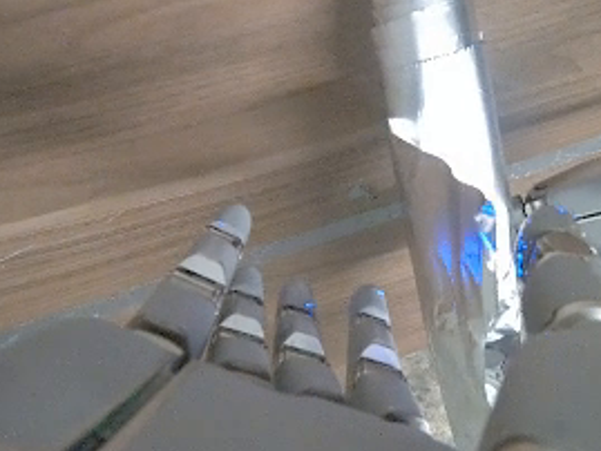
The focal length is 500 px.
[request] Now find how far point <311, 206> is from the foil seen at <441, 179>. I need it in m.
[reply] 0.137 m.
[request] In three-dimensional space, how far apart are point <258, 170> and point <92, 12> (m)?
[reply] 0.120 m.
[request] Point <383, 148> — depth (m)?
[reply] 0.345 m.
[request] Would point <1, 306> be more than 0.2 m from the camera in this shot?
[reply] Yes.
